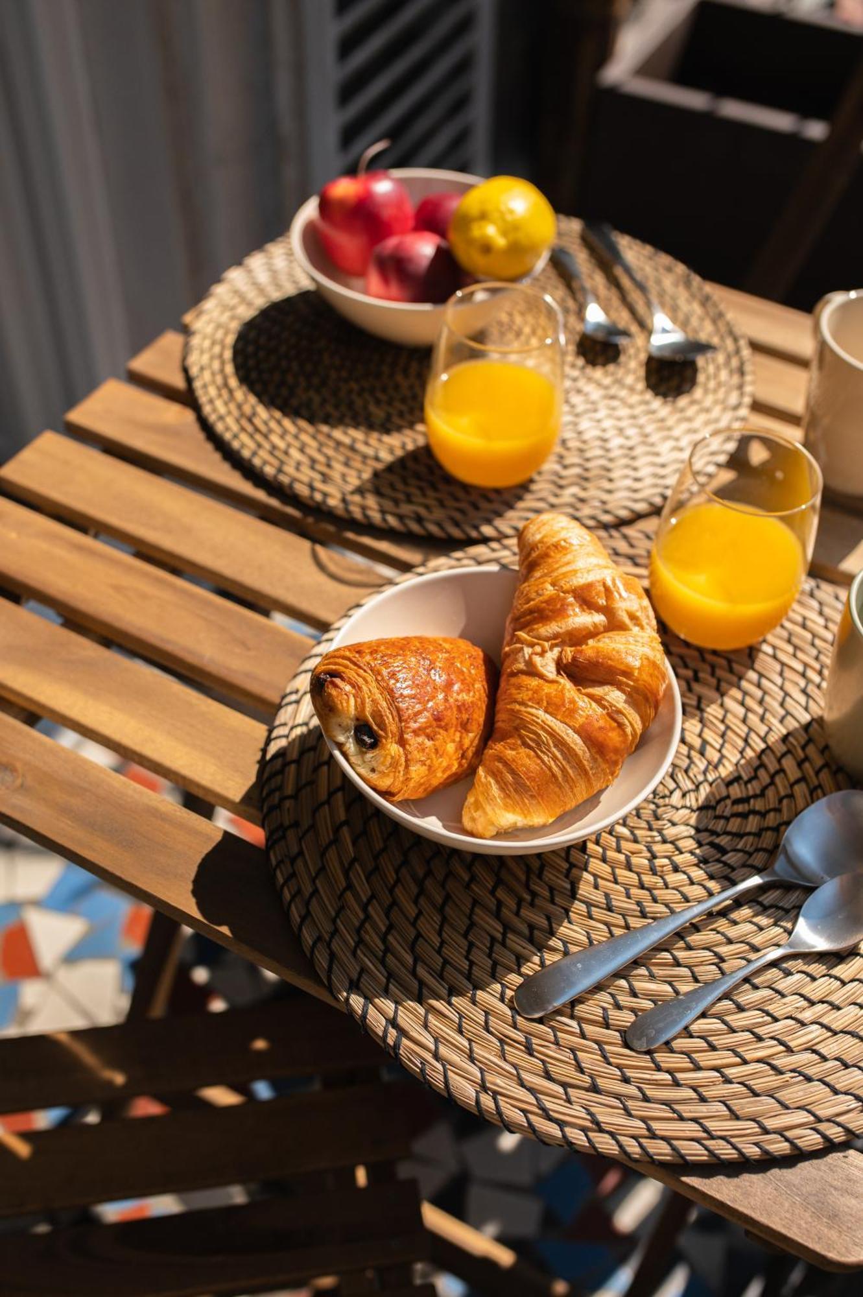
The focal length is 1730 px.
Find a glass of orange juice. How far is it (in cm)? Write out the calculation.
Location: (736, 537)
Edges: (697, 643), (773, 433)
Apparent span = √((773 - 697)² + (643 - 433)²) = 223 px
Real span ≈ 11.6 cm
Depth = focal length × real span / apparent span = 1730 × 11.6 / 223 = 90.0 cm
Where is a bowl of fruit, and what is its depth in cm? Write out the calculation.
Location: (417, 242)
Edges: (298, 261), (555, 222)
Apparent span = √((555 - 298)² + (261 - 222)²) = 260 px
Real span ≈ 15.7 cm
Depth = focal length × real span / apparent span = 1730 × 15.7 / 260 = 104.5 cm
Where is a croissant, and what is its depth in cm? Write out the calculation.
Location: (565, 679)
Edges: (531, 825), (596, 539)
Apparent span = √((596 - 531)² + (825 - 539)²) = 293 px
Real span ≈ 13.3 cm
Depth = focal length × real span / apparent span = 1730 × 13.3 / 293 = 78.5 cm
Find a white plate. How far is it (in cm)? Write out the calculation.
Location: (485, 629)
Edges: (386, 590), (602, 826)
Apparent span = √((602 - 386)² + (826 - 590)²) = 320 px
Real span ≈ 15.6 cm
Depth = focal length × real span / apparent span = 1730 × 15.6 / 320 = 84.3 cm
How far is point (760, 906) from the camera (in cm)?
80.4
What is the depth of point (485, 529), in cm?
96.8
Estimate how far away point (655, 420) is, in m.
1.042
